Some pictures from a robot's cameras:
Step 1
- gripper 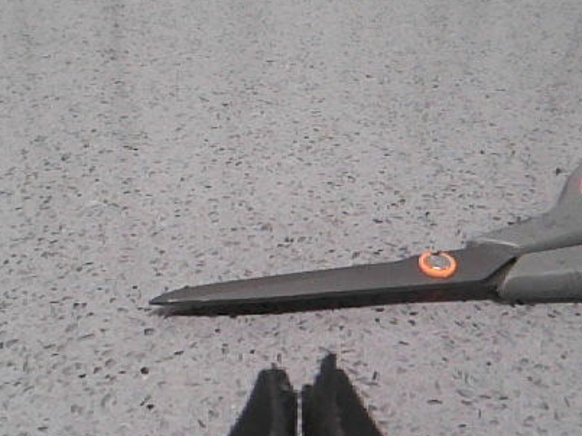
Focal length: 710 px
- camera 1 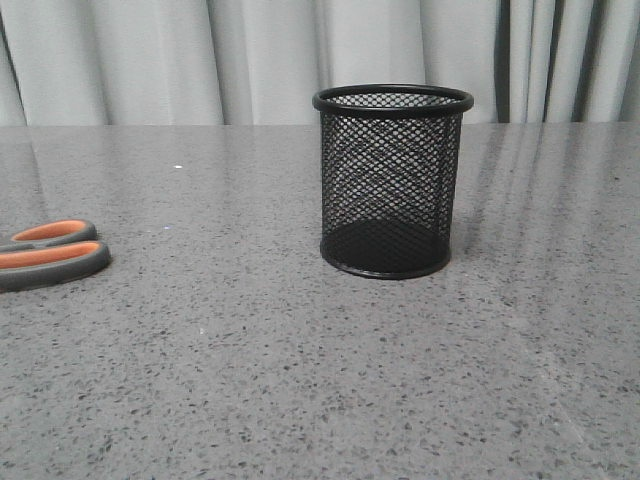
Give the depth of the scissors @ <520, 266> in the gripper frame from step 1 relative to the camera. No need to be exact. approximately 21 cm
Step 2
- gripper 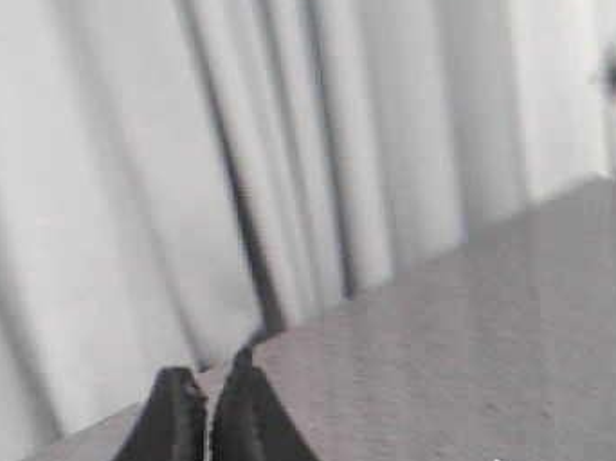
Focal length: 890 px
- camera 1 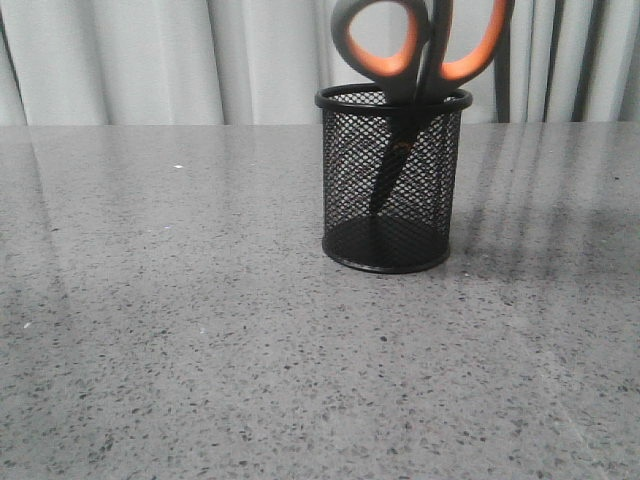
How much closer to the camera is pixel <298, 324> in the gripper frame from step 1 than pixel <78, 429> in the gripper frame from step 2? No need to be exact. 51 cm
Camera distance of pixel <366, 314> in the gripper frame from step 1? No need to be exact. approximately 20 cm
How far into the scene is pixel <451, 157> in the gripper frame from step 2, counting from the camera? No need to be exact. approximately 91 cm
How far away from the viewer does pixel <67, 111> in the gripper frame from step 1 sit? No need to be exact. approximately 30 cm
